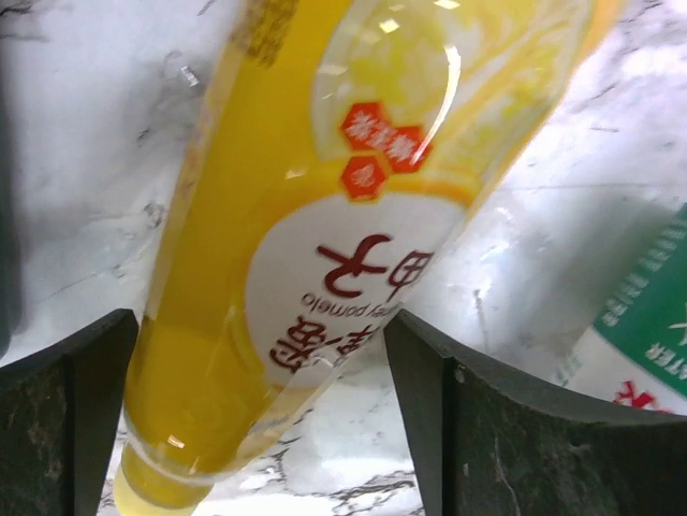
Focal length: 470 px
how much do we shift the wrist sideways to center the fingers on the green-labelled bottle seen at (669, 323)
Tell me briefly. 93 mm to the right, roughly.
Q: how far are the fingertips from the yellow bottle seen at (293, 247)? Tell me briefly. 68 mm from the fingertips.
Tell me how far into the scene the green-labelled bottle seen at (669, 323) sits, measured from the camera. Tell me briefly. 102 mm, roughly.
